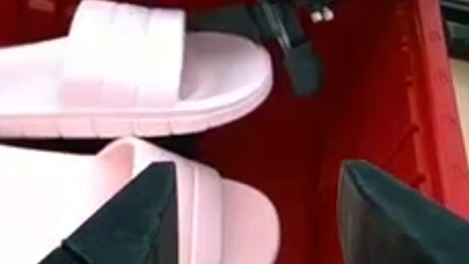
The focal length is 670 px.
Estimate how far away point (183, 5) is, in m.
0.51
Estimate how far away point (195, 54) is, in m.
0.44
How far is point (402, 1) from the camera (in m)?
0.42
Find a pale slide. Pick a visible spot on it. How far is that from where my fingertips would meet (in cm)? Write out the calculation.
Where the fingertips would meet: pixel (261, 185), depth ≈ 11.0 cm
Pale slide: pixel (134, 78), depth ≈ 40.3 cm
Ahead = object depth - fingertip depth = 40.3 - 11.0 = 29.3 cm
Right of the fingertips ≈ -5.0 cm
Down from the fingertips ≈ -1.4 cm
Straight-line distance = √(ahead² + right² + down²) = √(29.3² + (-5.0)² + (-1.4)²) = 29.8 cm
